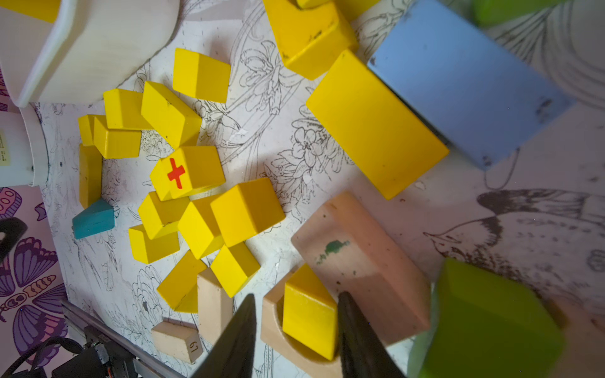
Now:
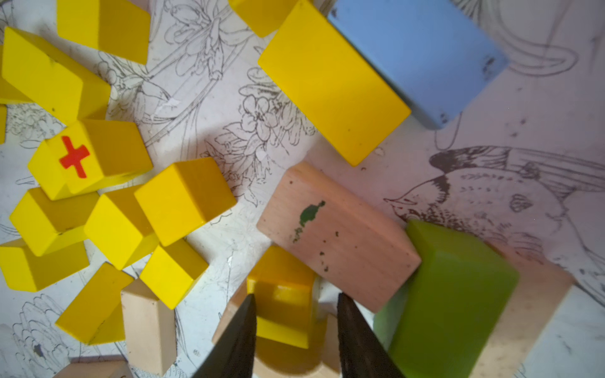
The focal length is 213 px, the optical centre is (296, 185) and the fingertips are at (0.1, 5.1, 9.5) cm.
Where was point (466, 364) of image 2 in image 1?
out of view
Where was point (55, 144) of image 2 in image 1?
[166, 163]
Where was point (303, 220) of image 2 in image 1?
[328, 250]
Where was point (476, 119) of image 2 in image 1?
[539, 159]
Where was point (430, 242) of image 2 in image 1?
[456, 290]
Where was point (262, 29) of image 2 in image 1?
[311, 76]
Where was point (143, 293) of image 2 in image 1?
[211, 279]
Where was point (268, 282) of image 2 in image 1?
[301, 294]
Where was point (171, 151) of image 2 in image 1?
[238, 170]
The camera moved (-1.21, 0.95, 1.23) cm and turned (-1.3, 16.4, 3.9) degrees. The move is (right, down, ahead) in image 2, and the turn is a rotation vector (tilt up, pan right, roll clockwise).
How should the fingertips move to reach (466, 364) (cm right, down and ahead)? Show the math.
In image 1: out of view, so can't triangulate
Depth by eye ≈ 7.9 cm
Right of the camera ≈ 6.3 cm
Down from the camera ≈ 6.3 cm
From the fingertips = (right, down, depth) − fingertips = (6.3, 6.3, 7.9) − (0.1, 5.1, 9.5) = (6.2, 1.2, -1.6) cm
Between the fingers? no
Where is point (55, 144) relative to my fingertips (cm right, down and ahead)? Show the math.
In image 1: (166, 163)
Lens distortion: small
Without the rotation = (166, 163) rotated by (1.3, -16.4, -3.9) degrees = (59, 165)
Disparity in y = 165 − 144 = 21 px
Pixels from centre = 165 − 185 = -20 px
Depth = (focal length × move down − pixels from centre × move ahead) / disparity = (213 × 0.95 − (-20) × 1.23) / 21 = (202.35 − (-24.6)) / 21 = 226.95 / 21 = 10.8 cm
Right of the camera ≈ -12.2 cm
Down from the camera ≈ -1.9 cm
From the fingertips = (right, down, depth) − fingertips = (-12.2, -1.9, 10.8) − (0.1, 5.1, 9.5) = (-12.3, -7.0, 1.3) cm
Between the fingers? no
